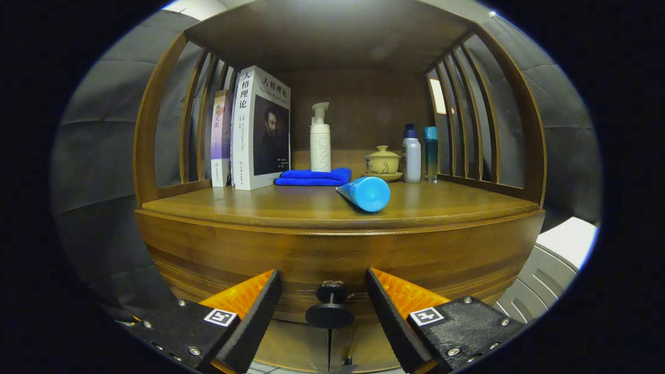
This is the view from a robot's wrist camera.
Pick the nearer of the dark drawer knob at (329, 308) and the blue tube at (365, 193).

The dark drawer knob.

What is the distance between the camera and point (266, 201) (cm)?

21.4 centimeters.

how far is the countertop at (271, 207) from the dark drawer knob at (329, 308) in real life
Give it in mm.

123 millimeters.

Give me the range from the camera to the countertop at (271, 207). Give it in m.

0.184 meters.

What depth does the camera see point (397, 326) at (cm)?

6.4 centimeters.

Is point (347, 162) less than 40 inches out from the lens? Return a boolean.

True

